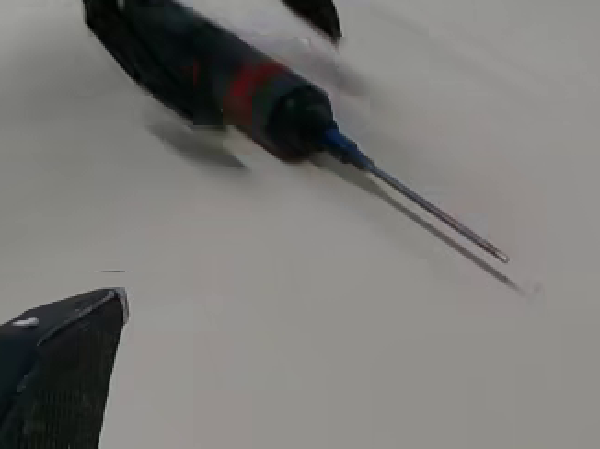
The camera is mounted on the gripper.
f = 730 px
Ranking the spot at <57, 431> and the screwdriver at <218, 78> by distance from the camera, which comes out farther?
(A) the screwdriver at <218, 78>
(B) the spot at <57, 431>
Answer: (A) the screwdriver at <218, 78>
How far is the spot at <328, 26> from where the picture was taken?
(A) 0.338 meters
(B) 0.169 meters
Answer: (A) 0.338 meters
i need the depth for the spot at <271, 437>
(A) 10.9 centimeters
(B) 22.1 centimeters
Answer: (B) 22.1 centimeters
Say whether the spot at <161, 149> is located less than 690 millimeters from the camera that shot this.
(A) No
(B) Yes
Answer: (B) Yes
